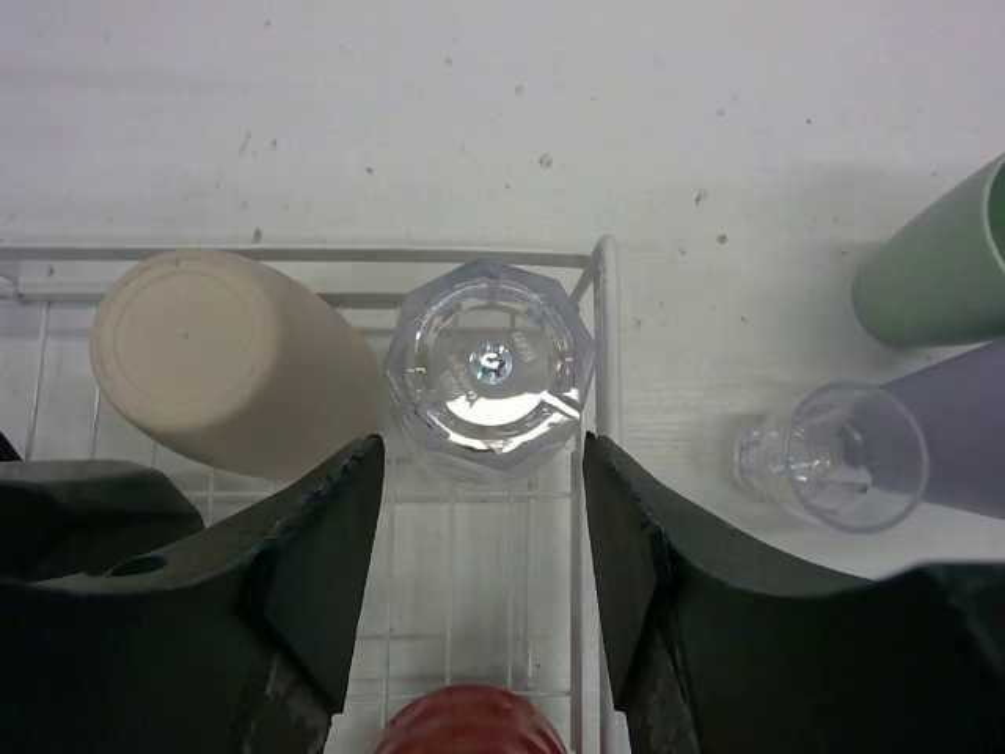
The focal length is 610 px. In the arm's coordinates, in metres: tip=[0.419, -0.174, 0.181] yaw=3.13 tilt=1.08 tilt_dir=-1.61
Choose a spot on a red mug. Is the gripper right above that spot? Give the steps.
Red mug: pixel (473, 718)
Where the gripper would land: (475, 507)
Error right in the picture ≈ 0.000 m
Error up in the picture ≈ -0.075 m
Picture right, in the arm's axes = (cos(yaw), sin(yaw)) = (cos(3.13), sin(3.13)) = (-1.000, 0.012)
Picture up, in the arm's axes = (-sin(yaw), cos(yaw)) = (-0.012, -1.000)
Move = error right × picture right + error up × picture up = 0.000 × (-1.000, 0.012) + (-0.075) × (-0.012, -1.000) = (0.001, 0.075) m
Target = tip + move = (0.419, -0.174) + (0.001, 0.075) = (0.420, -0.099) m
Distance to move = √(0.001² + 0.075²) = 0.075 m
Lined up (within 0.02 m)? 0.075 ≥ 0.02, so no
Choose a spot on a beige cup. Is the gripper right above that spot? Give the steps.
Beige cup: pixel (217, 354)
Where the gripper would land: (475, 507)
Error right in the picture ≈ -0.069 m
Error up in the picture ≈ 0.034 m
Picture right, in the arm's axes = (cos(yaw), sin(yaw)) = (cos(3.13), sin(3.13)) = (-1.000, 0.012)
Picture up, in the arm's axes = (-sin(yaw), cos(yaw)) = (-0.012, -1.000)
Move = error right × picture right + error up × picture up = -0.069 × (-1.000, 0.012) + 0.034 × (-0.012, -1.000) = (0.069, -0.035) m
Target = tip + move = (0.419, -0.174) + (0.069, -0.035) = (0.488, -0.209) m
Distance to move = √(0.069² + (-0.035)²) = 0.077 m
Lined up (within 0.02 m)? 0.077 ≥ 0.02, so no
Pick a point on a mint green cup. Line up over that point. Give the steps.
Mint green cup: pixel (930, 289)
Where the gripper would land: (475, 507)
Error right in the picture ≈ 0.206 m
Error up in the picture ≈ 0.093 m
Picture right, in the arm's axes = (cos(yaw), sin(yaw)) = (cos(3.13), sin(3.13)) = (-1.000, 0.012)
Picture up, in the arm's axes = (-sin(yaw), cos(yaw)) = (-0.012, -1.000)
Move = error right × picture right + error up × picture up = 0.206 × (-1.000, 0.012) + 0.093 × (-0.012, -1.000) = (-0.207, -0.091) m
Target = tip + move = (0.419, -0.174) + (-0.207, -0.091) = (0.212, -0.265) m
Distance to move = √((-0.207)² + (-0.091)²) = 0.226 m
Lined up before the move (within 0.02 m)? 0.226 ≥ 0.02, so no
